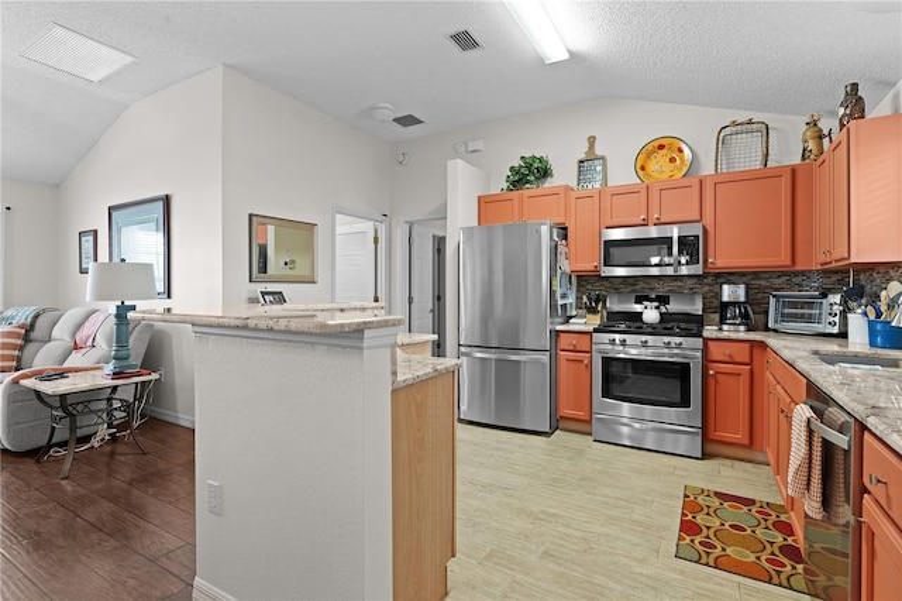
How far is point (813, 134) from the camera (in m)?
3.167
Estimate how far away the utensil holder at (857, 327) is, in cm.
256.6
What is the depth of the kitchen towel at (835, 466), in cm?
140.2
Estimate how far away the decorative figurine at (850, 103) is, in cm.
247.5
